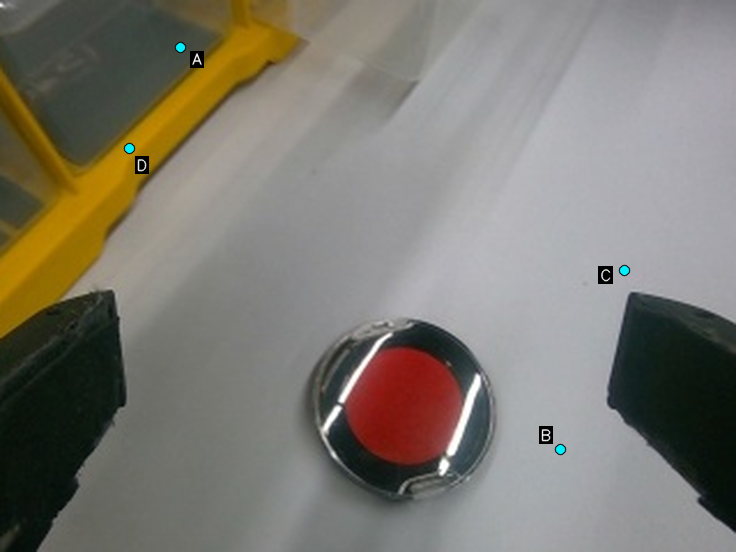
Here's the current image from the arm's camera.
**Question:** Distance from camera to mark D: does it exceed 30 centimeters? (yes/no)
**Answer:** No.

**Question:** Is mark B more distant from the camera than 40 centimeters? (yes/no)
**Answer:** No.

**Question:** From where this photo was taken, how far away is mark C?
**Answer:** Looks like 21.8 centimeters.

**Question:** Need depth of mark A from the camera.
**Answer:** The depth is 21.6 centimeters.

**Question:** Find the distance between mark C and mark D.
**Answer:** Somewhere around 21.5 centimeters.

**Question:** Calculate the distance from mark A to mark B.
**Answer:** ~22.5 centimeters

